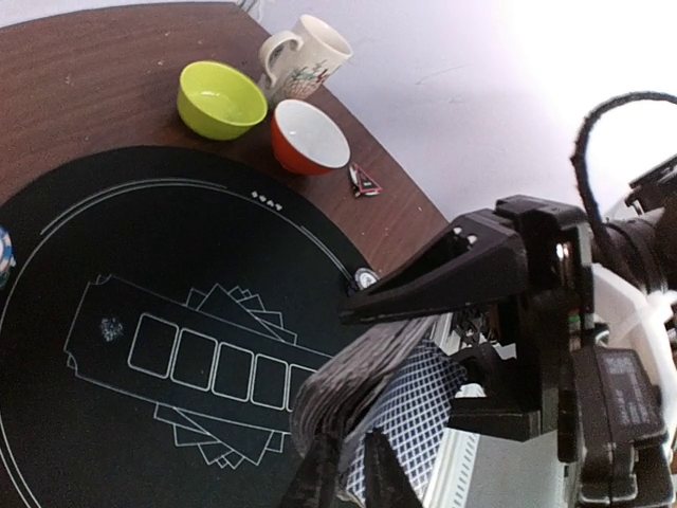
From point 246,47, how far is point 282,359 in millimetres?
535

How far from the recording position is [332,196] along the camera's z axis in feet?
1.618

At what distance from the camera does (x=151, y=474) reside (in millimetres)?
195

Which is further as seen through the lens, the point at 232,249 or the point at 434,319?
the point at 232,249

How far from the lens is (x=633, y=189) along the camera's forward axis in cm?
35.5

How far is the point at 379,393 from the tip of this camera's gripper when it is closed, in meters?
0.018

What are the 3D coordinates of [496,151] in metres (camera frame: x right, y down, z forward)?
(0.299, -0.228, 0.655)

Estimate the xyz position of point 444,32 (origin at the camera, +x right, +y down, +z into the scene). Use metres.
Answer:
(0.183, -0.443, 0.564)

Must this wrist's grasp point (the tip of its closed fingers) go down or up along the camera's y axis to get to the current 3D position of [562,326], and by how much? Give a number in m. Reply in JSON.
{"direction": "up", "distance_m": 0.029}

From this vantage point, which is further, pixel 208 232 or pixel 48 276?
pixel 208 232

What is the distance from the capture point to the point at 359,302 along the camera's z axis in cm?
14.8

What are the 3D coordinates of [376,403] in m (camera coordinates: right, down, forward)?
(0.008, 0.042, 0.101)

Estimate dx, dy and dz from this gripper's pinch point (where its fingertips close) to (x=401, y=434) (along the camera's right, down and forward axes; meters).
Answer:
(0.017, 0.006, 0.019)

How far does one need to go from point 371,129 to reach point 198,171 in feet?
1.544

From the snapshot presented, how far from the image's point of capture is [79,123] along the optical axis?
0.884 ft

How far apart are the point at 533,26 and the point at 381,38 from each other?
0.300 m

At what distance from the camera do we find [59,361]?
0.187 m

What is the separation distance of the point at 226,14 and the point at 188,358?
0.642 m

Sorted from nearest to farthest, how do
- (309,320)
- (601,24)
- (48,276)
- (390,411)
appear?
(390,411)
(48,276)
(309,320)
(601,24)

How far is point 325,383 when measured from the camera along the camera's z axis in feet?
0.328

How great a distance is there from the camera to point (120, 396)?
0.682 ft

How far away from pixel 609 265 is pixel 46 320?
13.31 inches

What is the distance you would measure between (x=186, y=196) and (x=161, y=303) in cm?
11.8

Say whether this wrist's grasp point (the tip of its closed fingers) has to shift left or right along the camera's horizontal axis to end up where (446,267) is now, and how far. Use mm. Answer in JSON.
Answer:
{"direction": "right", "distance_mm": 35}

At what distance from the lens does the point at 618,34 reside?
427mm

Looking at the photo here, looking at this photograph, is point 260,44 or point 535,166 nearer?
point 260,44

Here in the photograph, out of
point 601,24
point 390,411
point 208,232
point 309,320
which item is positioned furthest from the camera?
point 601,24
